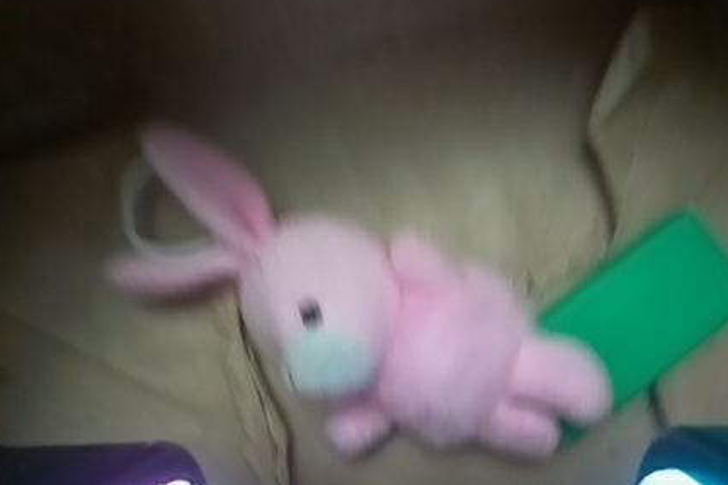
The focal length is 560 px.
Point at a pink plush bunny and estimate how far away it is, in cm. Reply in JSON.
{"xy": [388, 336], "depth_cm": 12.2}
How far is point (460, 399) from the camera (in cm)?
12.7
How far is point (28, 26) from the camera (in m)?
0.114
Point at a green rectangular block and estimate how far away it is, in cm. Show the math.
Pixel: (650, 307)
Opposite edges: (612, 260), (688, 354)
Size in pixels = √((688 − 612)² + (354 − 260)²) = 121 px
Physical size ≈ 3.1 cm
Depth = focal length × physical size ÷ size in pixels = 560 × 3.1 ÷ 121 = 14.3 cm
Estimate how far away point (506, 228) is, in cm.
16.5
